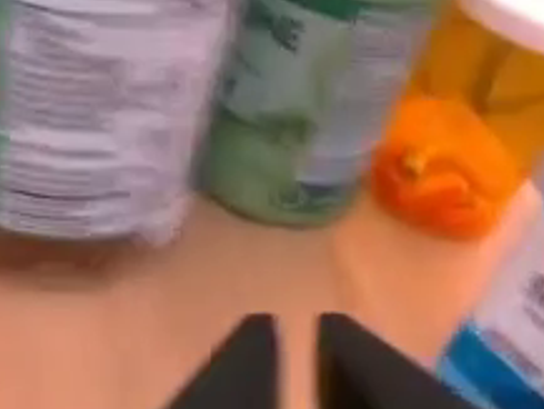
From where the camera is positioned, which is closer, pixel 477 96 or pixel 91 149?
pixel 91 149

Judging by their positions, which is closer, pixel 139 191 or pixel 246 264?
pixel 139 191

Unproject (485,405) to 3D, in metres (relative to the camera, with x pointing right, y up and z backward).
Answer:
(0.041, -0.039, -0.161)

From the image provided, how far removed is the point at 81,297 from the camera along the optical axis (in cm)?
16.5

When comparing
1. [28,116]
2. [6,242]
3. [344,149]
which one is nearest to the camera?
[28,116]

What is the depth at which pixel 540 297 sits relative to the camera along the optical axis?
0.483 ft

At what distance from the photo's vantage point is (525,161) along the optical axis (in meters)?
0.206

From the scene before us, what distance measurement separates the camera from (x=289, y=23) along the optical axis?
16.3 cm

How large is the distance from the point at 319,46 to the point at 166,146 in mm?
39

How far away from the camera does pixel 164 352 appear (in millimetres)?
161

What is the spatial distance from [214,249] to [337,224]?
35 mm

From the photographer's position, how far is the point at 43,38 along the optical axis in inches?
4.87

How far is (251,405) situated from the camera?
76 millimetres

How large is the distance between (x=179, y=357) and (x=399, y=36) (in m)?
0.079

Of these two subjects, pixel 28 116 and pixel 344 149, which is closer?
pixel 28 116

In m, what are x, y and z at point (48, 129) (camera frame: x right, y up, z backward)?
(-0.038, 0.013, -0.135)

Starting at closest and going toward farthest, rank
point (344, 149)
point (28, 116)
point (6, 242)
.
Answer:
point (28, 116), point (6, 242), point (344, 149)

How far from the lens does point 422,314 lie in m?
0.189

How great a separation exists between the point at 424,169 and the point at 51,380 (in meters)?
0.106

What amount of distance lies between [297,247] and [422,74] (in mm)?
50

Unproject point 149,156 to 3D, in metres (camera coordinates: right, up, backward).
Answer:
(-0.023, 0.009, -0.148)

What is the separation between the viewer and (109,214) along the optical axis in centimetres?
15.3

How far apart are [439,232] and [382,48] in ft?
0.206
